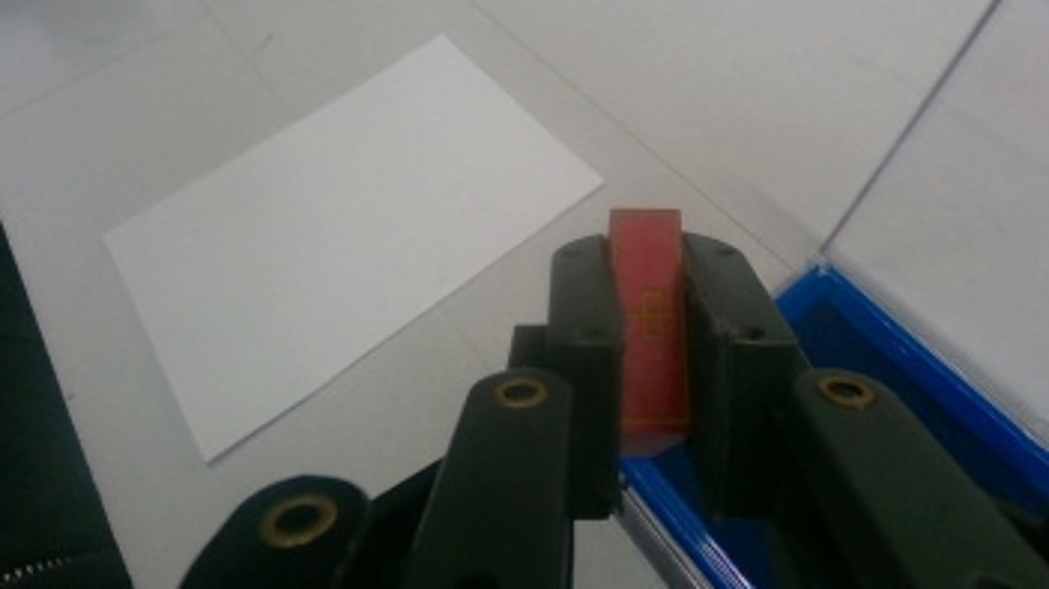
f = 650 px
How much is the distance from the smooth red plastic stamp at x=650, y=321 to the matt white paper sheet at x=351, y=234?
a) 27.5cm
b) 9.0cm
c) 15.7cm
c
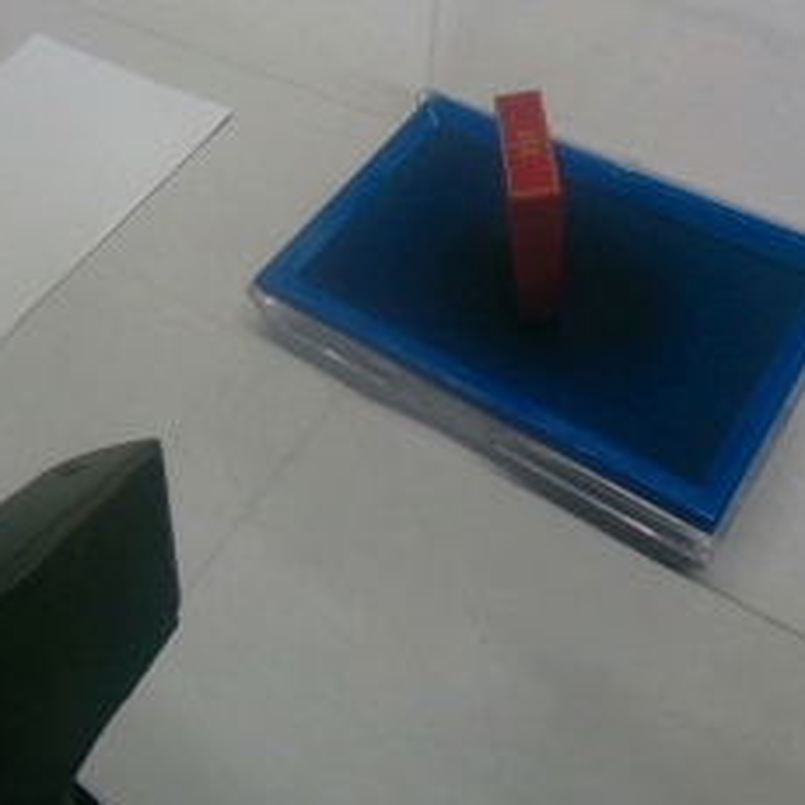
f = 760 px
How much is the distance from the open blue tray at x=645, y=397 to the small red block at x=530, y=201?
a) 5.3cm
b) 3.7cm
a
